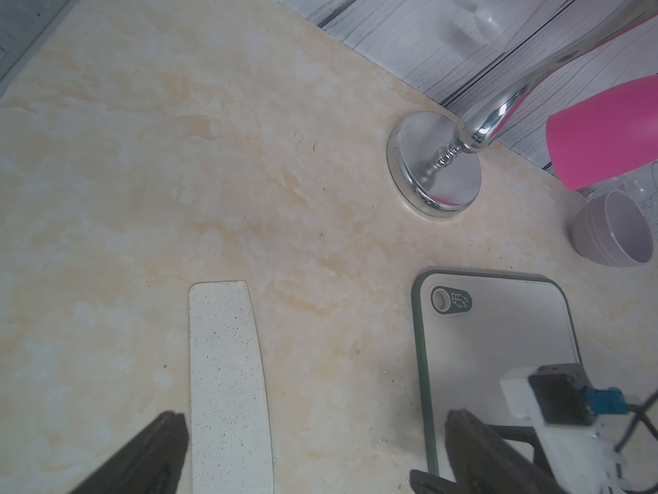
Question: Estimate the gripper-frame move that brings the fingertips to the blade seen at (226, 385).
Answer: Left: 6.6 centimeters; down: 12.4 centimeters; forward: 10.7 centimeters.

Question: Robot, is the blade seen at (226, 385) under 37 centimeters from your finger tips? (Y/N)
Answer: Y.

